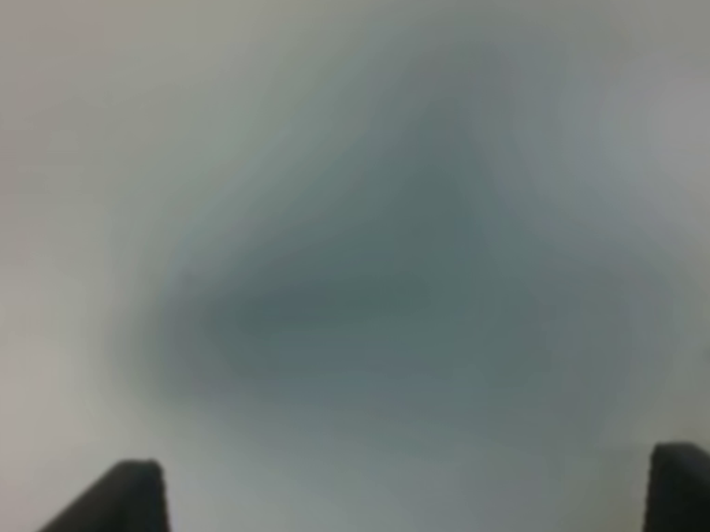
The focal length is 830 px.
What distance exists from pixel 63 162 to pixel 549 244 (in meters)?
0.120

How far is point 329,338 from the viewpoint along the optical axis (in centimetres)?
20.7

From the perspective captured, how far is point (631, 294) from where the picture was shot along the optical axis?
8.49 inches

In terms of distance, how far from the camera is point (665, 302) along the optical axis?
0.217 meters

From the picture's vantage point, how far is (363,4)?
0.205 m

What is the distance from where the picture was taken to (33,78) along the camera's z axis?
0.650 ft

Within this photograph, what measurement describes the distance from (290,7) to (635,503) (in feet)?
0.505

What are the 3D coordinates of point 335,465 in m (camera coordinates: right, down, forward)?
(-0.005, 0.050, 0.209)

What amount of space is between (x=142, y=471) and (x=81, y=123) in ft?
0.371

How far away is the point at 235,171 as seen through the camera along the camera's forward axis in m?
0.204

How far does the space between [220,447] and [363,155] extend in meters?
0.080

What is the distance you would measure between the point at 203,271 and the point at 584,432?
0.106 m

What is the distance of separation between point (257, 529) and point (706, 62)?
16.4cm

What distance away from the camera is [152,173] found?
7.94 inches

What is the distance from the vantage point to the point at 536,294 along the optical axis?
0.213 m

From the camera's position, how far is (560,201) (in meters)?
0.212

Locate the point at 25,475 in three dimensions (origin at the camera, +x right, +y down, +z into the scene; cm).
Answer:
(-7.8, 5.0, 20.1)

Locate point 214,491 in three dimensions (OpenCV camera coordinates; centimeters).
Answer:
(-3.5, 5.6, 20.6)
